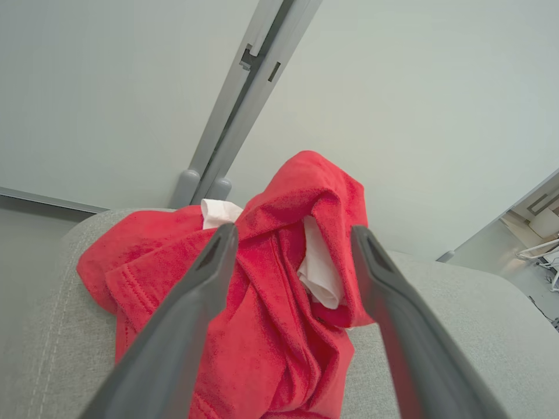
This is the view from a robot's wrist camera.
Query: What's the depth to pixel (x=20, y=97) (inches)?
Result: Approx. 17.0 inches
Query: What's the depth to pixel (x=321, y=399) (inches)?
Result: Approx. 7.0 inches
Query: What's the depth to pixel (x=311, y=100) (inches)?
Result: Approx. 21.7 inches
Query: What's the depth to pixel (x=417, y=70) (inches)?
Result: Approx. 21.8 inches
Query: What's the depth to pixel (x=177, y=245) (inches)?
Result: Approx. 7.6 inches
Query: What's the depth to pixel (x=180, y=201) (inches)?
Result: Approx. 24.8 inches
